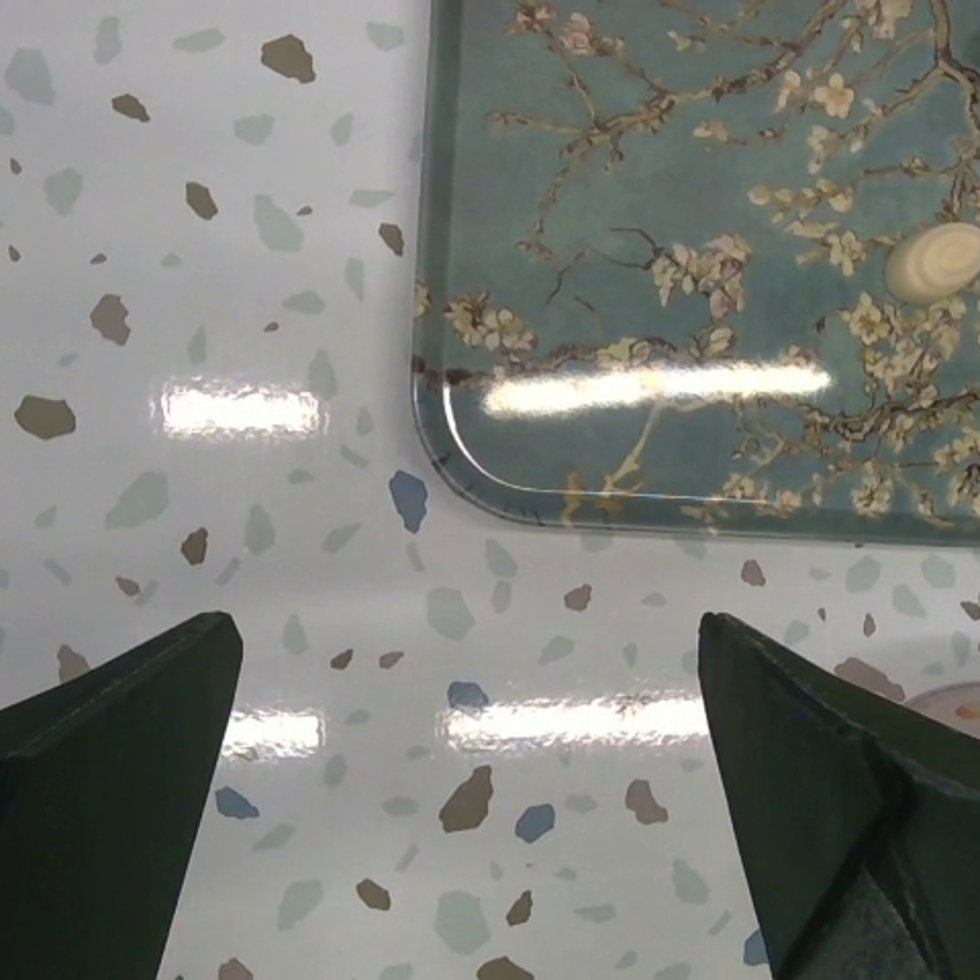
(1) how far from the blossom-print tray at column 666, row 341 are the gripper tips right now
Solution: 17.2cm
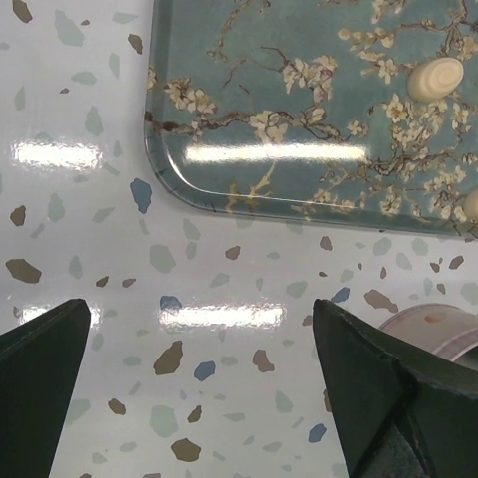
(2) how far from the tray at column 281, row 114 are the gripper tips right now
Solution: 15.6cm
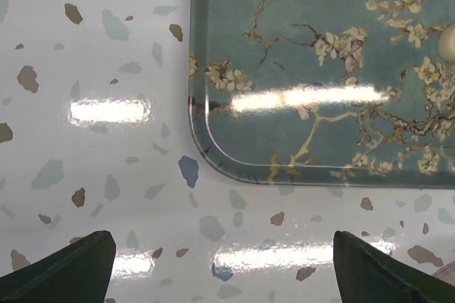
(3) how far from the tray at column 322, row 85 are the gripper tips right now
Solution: 15.3cm
